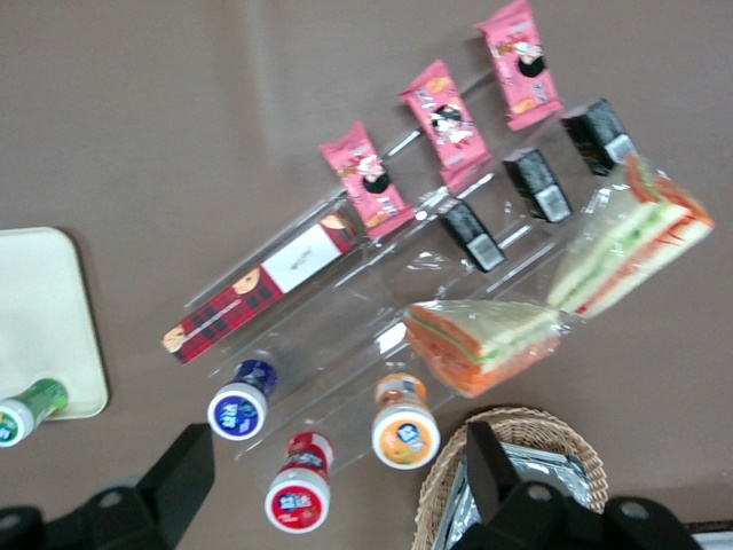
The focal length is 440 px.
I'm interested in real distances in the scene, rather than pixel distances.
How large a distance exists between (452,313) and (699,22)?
47.1 centimetres

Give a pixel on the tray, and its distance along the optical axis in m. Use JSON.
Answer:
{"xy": [46, 322], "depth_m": 0.594}

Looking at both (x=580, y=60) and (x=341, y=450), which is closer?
(x=580, y=60)

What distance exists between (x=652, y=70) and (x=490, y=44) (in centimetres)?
22.1

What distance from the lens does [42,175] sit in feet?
1.824

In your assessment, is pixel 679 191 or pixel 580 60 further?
pixel 580 60

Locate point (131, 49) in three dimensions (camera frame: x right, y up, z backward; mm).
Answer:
(-288, 271, -524)

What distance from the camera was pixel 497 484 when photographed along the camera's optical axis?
104mm

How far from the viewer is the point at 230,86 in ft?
1.744

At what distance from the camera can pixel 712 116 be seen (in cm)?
53.2

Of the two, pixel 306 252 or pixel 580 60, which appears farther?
pixel 580 60

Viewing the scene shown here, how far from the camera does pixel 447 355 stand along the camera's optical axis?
14.25 inches

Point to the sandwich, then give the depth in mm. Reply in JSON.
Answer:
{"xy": [624, 240], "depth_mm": 334}

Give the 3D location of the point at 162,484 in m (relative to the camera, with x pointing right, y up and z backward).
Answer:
(-0.051, -0.050, -0.106)

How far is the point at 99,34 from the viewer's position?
52.1cm

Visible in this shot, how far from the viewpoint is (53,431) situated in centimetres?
63.0

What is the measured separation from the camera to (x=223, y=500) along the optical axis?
65.0 cm

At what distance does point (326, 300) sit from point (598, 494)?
0.437 metres

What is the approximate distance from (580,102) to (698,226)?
0.952 ft
